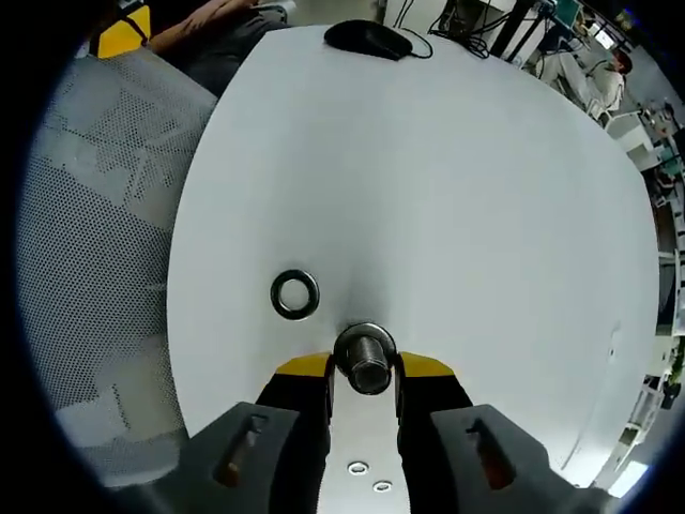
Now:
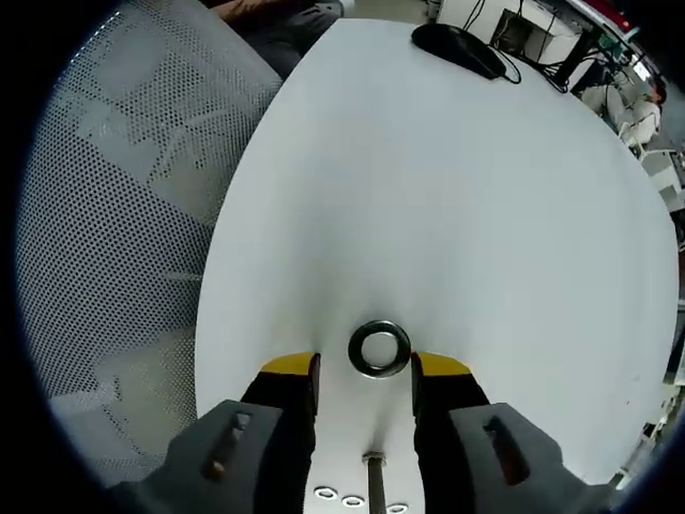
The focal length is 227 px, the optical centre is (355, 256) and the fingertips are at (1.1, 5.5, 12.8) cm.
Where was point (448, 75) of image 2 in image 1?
[358, 65]
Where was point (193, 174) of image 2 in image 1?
[163, 192]
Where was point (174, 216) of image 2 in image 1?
[151, 233]
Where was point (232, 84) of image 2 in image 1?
[180, 110]
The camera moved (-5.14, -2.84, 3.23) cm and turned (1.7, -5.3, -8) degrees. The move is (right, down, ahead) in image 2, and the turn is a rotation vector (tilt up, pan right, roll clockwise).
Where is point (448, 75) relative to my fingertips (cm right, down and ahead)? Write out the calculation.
In image 1: (358, 65)
Lens distortion: too large to triangulate
Depth by eye: about 16.1 cm
Right of the camera: about 9.6 cm
Down from the camera: about -18.5 cm
From the fingertips = (right, down, depth) - fingertips = (9.6, -18.5, 16.1) - (1.1, 5.5, 12.8) = (8.5, -24.0, 3.3) cm
Is that point where the fingertips would close? no
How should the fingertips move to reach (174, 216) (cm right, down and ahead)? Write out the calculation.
In image 1: (151, 233)
Lens distortion: too large to triangulate
Depth by eye: about 13.5 cm
Right of the camera: about -14.3 cm
Down from the camera: about -3.1 cm
From the fingertips = (right, down, depth) - fingertips = (-14.3, -3.1, 13.5) - (1.1, 5.5, 12.8) = (-15.4, -8.6, 0.7) cm
Is that point where the fingertips would close? no
